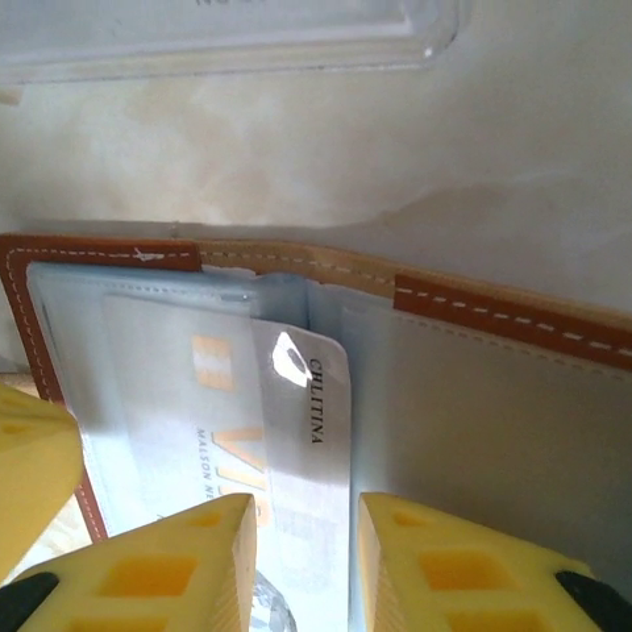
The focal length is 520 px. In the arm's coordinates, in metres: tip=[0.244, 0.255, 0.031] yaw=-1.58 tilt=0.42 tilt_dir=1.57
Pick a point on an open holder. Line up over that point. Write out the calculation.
Open holder: pixel (541, 323)
Spot straight below the gripper: (323, 488)
Error right in the image ≈ 0.032 m
Error up in the image ≈ 0.038 m
Image right, in the arm's axes = (cos(yaw), sin(yaw)) = (cos(-1.58), sin(-1.58)) = (-0.009, -1.000)
Image up, in the arm's axes = (-sin(yaw), cos(yaw)) = (1.000, -0.009)
Move = error right · image right + error up · image up = 0.032 · (-0.009, -1.000) + 0.038 · (1.000, -0.009) = (0.038, -0.032) m
Goal = tip + move = (0.244, 0.255) + (0.038, -0.032) = (0.282, 0.223) m
Length of the move = √(0.038² + (-0.032)²) = 0.050 m
Lined up to begin with (within 0.02 m)? 0.050 ≥ 0.02, so no
